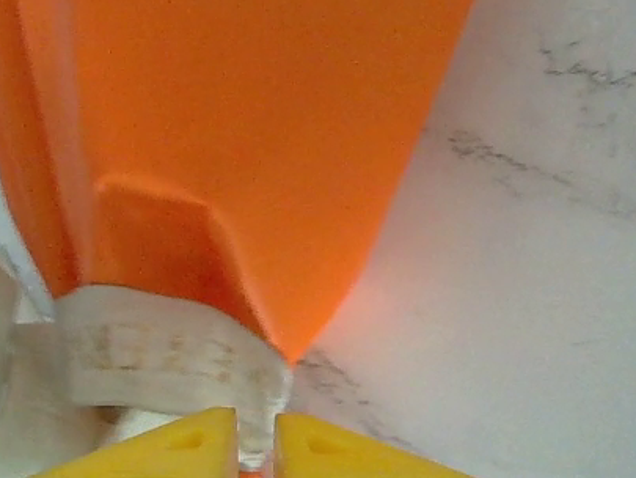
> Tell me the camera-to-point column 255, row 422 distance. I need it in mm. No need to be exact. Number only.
132
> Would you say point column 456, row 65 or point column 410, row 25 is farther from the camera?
point column 456, row 65
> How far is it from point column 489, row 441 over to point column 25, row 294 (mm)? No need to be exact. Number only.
197
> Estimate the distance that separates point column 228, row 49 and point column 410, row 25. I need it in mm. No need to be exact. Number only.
39
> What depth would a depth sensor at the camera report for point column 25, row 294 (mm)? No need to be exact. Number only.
260
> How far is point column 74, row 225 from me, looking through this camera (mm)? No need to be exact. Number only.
130
